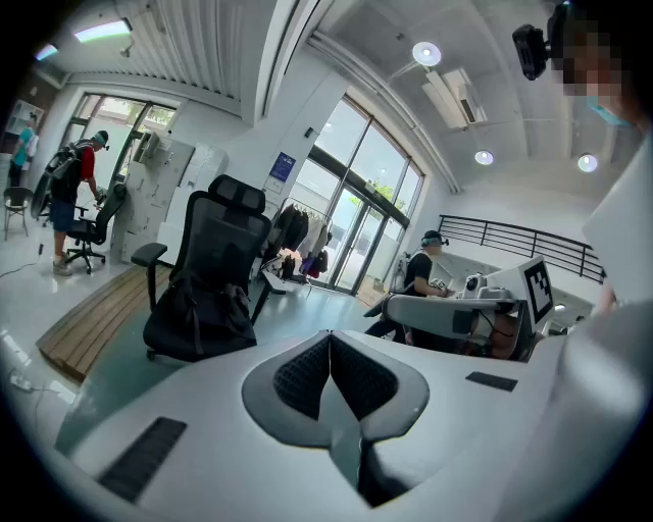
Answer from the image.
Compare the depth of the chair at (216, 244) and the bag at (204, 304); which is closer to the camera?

The bag

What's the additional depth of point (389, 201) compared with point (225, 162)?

Approx. 204 centimetres

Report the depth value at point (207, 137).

Approx. 164 centimetres

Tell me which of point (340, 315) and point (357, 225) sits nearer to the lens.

Point (340, 315)

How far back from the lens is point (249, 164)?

Approx. 209 centimetres

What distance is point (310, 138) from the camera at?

Approx. 240 centimetres

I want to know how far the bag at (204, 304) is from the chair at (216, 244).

Approx. 37 centimetres

